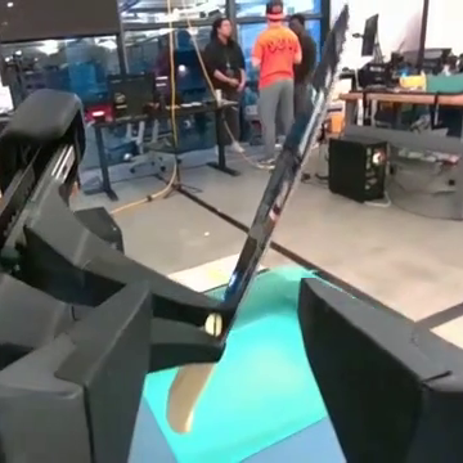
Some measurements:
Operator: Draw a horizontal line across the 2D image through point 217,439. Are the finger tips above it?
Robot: Yes.
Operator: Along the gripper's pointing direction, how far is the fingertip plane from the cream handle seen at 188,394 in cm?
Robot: 5.0 cm.
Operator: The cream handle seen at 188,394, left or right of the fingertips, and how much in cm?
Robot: 1.4 cm to the left.
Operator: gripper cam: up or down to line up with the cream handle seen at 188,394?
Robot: Down.
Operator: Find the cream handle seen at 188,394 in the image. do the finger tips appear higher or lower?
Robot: Higher.
